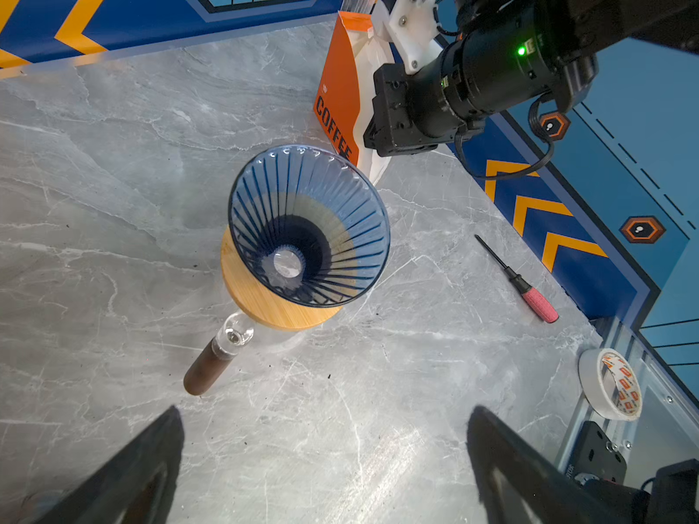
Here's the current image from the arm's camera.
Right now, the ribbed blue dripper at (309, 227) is 0.144 m from the gripper tips.
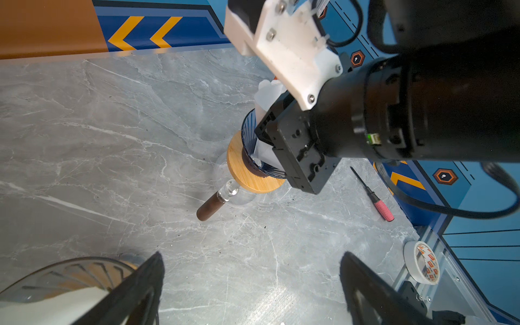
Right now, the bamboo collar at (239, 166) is 0.169 m from the gripper tips.
